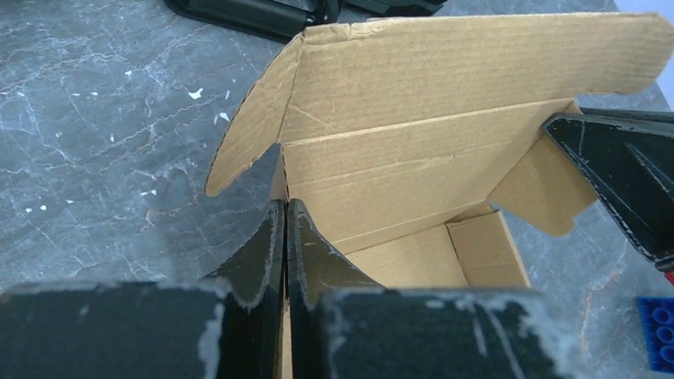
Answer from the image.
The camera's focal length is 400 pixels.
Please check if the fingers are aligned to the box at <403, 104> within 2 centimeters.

no

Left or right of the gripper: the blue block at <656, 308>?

To center on the blue block at <656, 308>, the arm must translate right.

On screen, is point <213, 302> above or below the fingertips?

Point <213, 302> appears below the fingertips in the picture.

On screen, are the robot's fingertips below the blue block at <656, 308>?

No.

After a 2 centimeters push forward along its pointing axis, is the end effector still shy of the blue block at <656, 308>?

yes

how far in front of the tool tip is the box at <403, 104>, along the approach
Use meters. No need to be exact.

Along where the gripper points, the separation between its tips and the box at <403, 104> is 0.03 meters.

